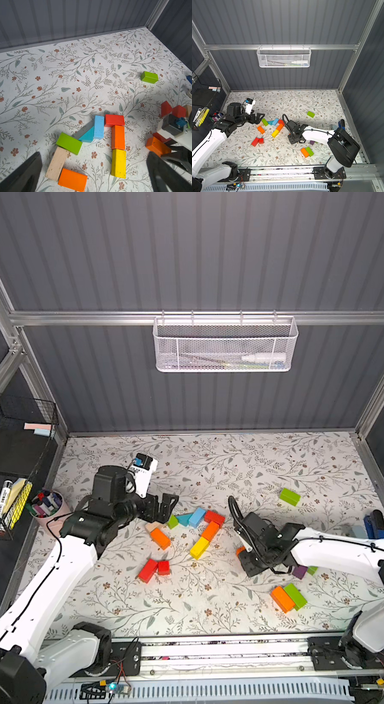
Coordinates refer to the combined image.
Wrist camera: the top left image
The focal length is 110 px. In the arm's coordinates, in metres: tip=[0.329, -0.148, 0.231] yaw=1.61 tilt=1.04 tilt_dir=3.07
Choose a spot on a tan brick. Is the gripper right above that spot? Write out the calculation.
Tan brick: at (57, 163)
Spot straight below the gripper: (77, 164)
Offset right in the image ≈ -0.047 m
Offset up in the image ≈ 0.000 m
Image right, in the arm's axes = (cos(yaw), sin(yaw)) = (cos(1.61), sin(1.61)) = (-0.039, 0.999)
Image up, in the arm's axes = (-sin(yaw), cos(yaw)) = (-0.999, -0.039)
Move = offset right × image right + offset up × image up = -0.047 × (-0.039, 0.999) + 0.000 × (-0.999, -0.039) = (0.002, -0.047) m
Goal = tip + move = (0.329, -0.148) + (0.002, -0.047) = (0.331, -0.195) m
Length of the move = √(0.002² + (-0.047)²) = 0.047 m
Lined up (within 0.02 m)? 0.047 ≥ 0.02, so no
